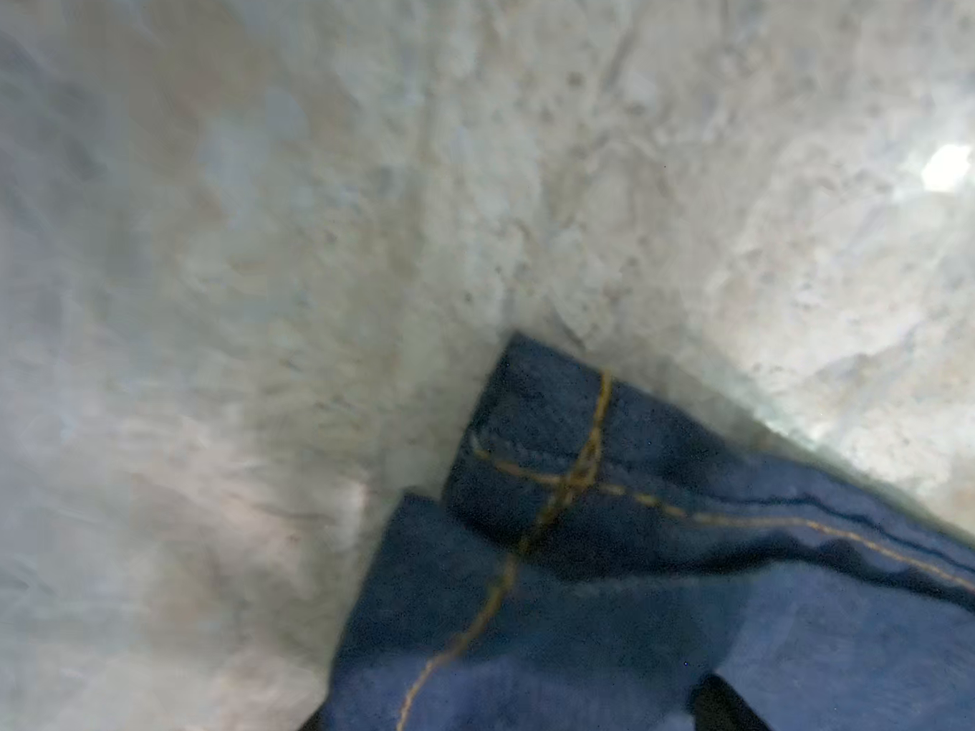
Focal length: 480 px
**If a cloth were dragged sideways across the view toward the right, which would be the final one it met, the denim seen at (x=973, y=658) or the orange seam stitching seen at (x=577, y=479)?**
the denim

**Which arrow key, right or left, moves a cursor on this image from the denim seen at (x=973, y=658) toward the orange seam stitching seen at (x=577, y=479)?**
left

